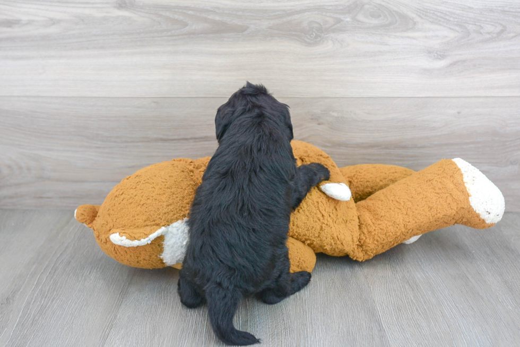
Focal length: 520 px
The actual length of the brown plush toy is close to 64.0 cm.
